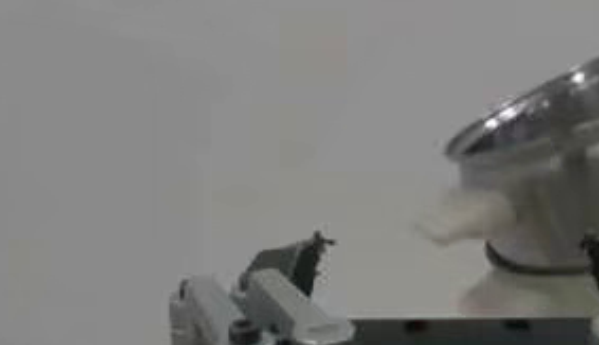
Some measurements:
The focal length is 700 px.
| pixel <591, 134> compared to pixel <187, 149>, nearer | Pixel <591, 134>. |
| pixel <339, 278> compared to pixel <519, 280>, nearer | Pixel <519, 280>. |
| est. distance pixel <591, 134> to pixel <401, 58> | 403mm. |
| depth at pixel <274, 189> | 698mm. |
